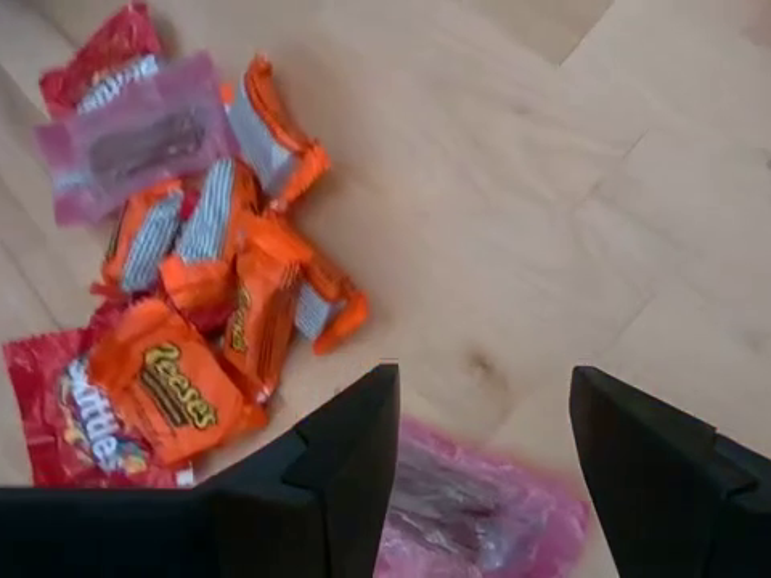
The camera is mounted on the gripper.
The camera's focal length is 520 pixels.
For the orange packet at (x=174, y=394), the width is 50 millimetres.
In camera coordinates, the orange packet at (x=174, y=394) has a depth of 234 millimetres.
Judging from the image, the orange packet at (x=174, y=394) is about 71 millimetres long.
